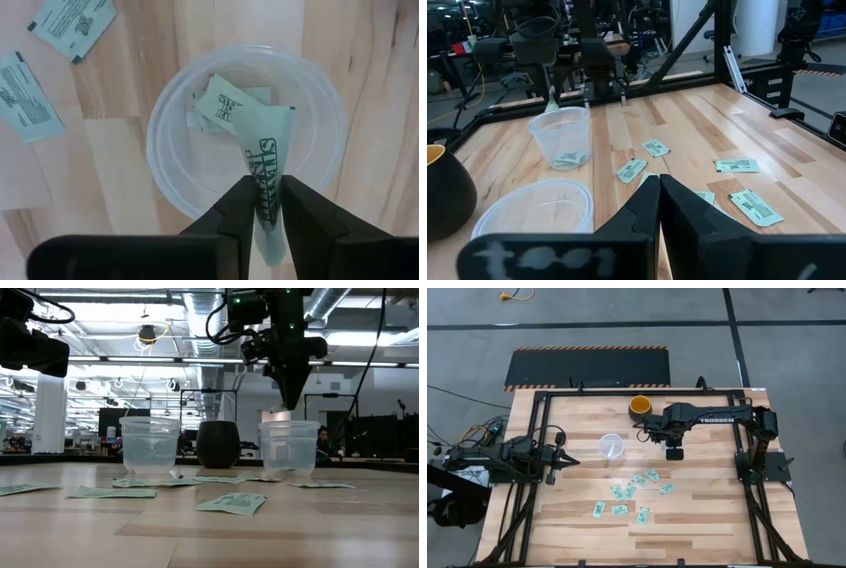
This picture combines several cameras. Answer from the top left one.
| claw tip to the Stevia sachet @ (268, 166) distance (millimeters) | 14 |
